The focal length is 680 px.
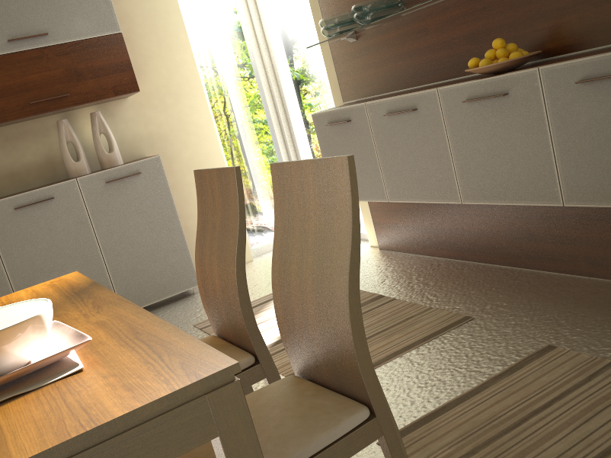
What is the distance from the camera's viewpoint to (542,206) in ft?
10.8

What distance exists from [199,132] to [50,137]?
107cm

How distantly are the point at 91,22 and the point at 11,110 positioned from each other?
77 cm

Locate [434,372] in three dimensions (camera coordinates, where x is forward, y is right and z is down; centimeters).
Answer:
(264, 51, 56)

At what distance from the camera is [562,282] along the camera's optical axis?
320cm

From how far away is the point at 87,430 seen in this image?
3.16 ft

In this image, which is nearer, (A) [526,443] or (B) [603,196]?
(A) [526,443]

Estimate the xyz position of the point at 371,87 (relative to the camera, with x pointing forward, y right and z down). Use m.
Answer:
(4.19, 0.41, -0.88)

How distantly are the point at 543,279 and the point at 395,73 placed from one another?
1.47 meters

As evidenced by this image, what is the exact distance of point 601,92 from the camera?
2405mm

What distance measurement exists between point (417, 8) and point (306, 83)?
1.91 meters

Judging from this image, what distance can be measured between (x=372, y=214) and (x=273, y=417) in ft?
10.5

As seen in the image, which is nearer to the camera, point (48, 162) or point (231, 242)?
point (231, 242)

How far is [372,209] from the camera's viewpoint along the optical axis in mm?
4616

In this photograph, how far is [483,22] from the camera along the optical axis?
10.6ft

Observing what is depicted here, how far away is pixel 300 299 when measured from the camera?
1.63m

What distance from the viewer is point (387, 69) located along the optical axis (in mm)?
3995

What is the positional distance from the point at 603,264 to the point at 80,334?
2.50m

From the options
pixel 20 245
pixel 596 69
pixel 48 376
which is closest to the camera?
pixel 48 376

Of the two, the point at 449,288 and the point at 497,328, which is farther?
the point at 449,288

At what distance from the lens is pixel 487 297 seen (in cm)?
327

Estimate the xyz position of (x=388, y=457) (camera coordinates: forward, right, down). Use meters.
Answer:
(1.54, 0.19, 0.53)

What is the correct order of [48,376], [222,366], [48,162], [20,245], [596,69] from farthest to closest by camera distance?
[48,162], [20,245], [596,69], [48,376], [222,366]
